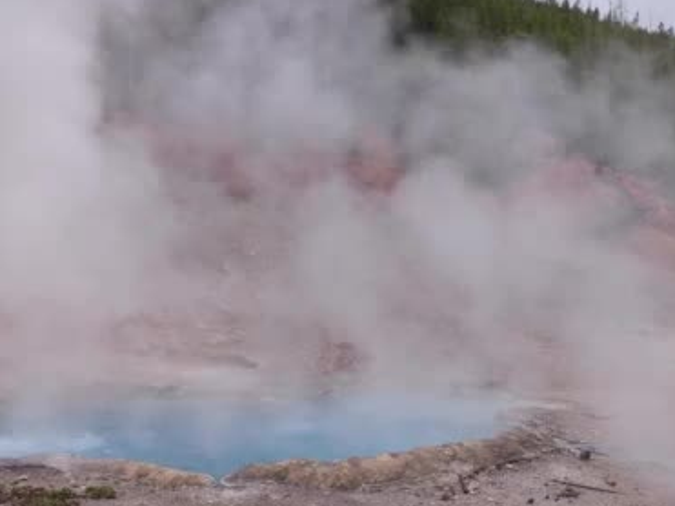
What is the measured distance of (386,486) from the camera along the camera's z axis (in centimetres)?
663

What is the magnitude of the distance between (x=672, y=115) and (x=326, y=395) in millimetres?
15301

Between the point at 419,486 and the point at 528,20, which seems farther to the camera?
the point at 528,20

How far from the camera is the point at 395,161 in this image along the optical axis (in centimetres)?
1679

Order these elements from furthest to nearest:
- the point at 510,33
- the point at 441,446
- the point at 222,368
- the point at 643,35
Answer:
the point at 643,35
the point at 510,33
the point at 222,368
the point at 441,446

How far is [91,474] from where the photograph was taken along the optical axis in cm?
655

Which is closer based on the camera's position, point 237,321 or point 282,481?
point 282,481

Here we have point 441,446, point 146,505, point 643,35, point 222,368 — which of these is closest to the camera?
point 146,505

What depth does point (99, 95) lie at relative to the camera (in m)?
13.4

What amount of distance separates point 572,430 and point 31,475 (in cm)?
435

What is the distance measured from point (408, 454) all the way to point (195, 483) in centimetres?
156

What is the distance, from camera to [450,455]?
7.11 metres

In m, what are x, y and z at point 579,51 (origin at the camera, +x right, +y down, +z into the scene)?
(5.53, -4.59, 22.94)

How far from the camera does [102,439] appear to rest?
7.79m

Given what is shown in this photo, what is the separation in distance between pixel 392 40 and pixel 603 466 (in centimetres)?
1459

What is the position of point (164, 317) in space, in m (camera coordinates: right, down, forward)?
(-1.93, 0.72, 11.05)

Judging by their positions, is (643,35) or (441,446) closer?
(441,446)

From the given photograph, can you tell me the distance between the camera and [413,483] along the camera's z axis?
22.0ft

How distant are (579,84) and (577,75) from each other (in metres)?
0.35

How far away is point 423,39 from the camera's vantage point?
20860 mm

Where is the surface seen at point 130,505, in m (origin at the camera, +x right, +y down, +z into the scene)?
(-1.26, 1.54, 6.00)

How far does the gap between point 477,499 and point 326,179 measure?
9.52m

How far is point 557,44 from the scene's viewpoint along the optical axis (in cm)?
2347
